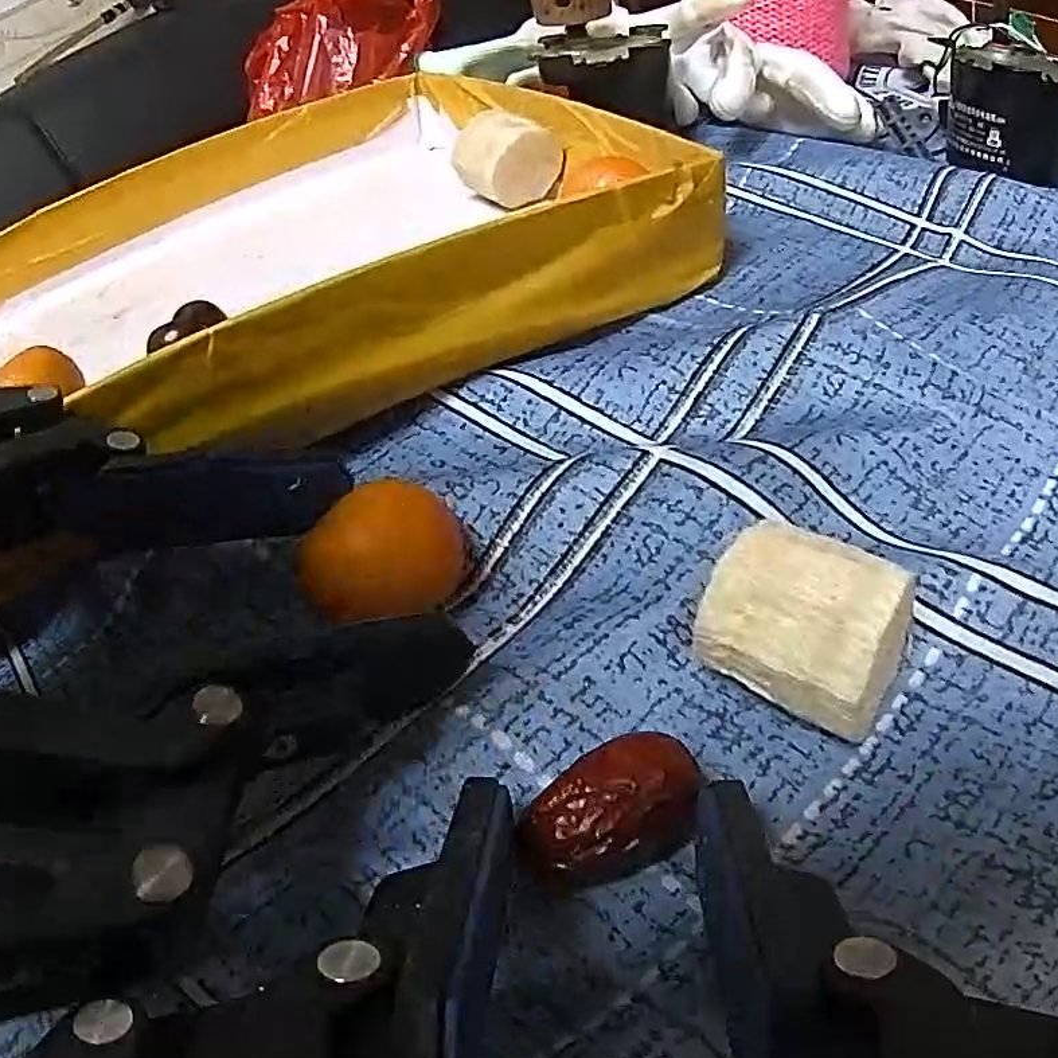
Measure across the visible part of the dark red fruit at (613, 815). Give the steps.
Actual size ≈ 1.9 cm
Edge pixels: (584, 755), (640, 868)
Apparent size = √((640 − 584)² + (868 − 755)²) = 126 px
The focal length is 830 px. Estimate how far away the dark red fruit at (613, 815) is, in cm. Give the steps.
Depth = focal length × actual size ÷ apparent size = 830 × 1.9 ÷ 126 = 12.5 cm
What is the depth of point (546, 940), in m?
0.117
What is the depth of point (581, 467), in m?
0.184
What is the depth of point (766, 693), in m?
0.137
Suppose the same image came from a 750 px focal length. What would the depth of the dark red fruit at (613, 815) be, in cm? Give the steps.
Depth = focal length × actual size ÷ apparent size = 750 × 1.9 ÷ 126 = 11.3 cm
